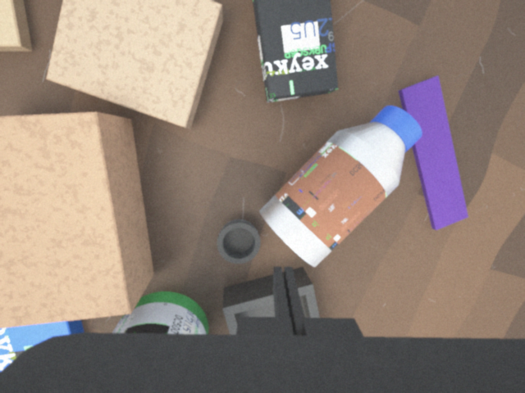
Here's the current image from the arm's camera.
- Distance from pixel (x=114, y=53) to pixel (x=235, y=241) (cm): 14
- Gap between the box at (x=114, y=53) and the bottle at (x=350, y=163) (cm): 7
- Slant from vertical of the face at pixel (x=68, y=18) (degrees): 90
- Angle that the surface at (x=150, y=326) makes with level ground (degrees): 90
